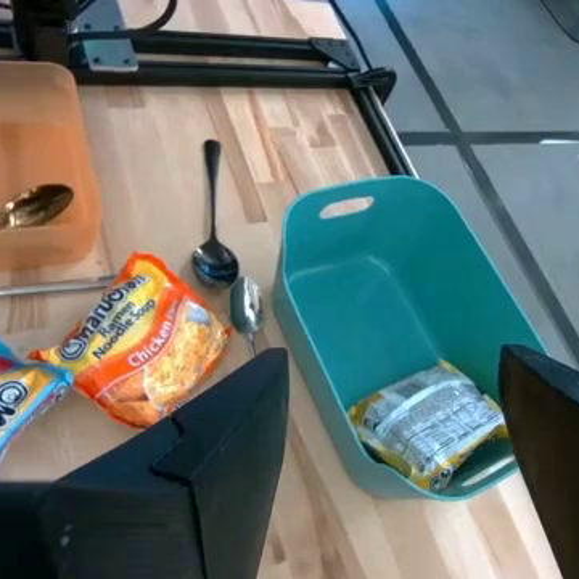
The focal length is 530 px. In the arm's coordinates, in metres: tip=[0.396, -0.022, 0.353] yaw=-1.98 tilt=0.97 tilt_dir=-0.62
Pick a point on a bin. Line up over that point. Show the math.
Bin: pixel (328, 306)
Where the gripper would land: (225, 555)
Error right in the image ~ 0.072 m
Error up in the image ~ 0.234 m
Image right, in the arm's axes = (cos(yaw), sin(yaw)) = (cos(-1.98), sin(-1.98)) = (-0.398, -0.917)
Image up, in the arm's axes = (-sin(yaw), cos(yaw)) = (0.917, -0.398)
Move = error right * image right + error up * image up = 0.072 * (-0.398, -0.917) + 0.234 * (0.917, -0.398) = (0.186, -0.159) m
New position = tip + move = (0.396, -0.022) + (0.186, -0.159) = (0.582, -0.181) m
Distance to move = sqrt(0.186**2 + (-0.159)**2) = 0.245 m
Lined up to begin with (within 0.02 m)? 0.245 >= 0.02, so no
